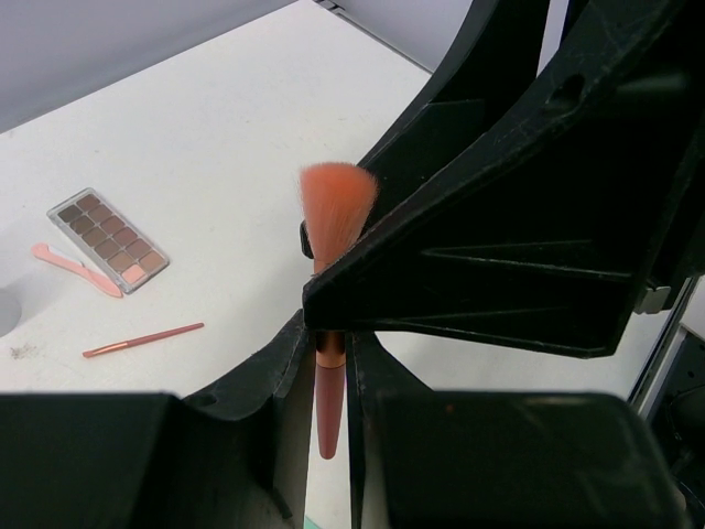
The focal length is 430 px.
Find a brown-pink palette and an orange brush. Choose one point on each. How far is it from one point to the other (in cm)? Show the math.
Brown-pink palette: at (94, 225), depth ~ 43.8 cm
Orange brush: at (338, 192), depth ~ 11.5 cm
Difference in the image plane ~ 26.0 cm
Depth difference = 43.8 - 11.5 = 32.3 cm
Total distance = sqrt(difference in the image plane**2 + depth difference**2) = sqrt(26.0**2 + 32.3**2) = 41.5 cm
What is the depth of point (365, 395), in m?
0.077
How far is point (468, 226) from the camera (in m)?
0.099
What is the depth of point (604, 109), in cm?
7.8
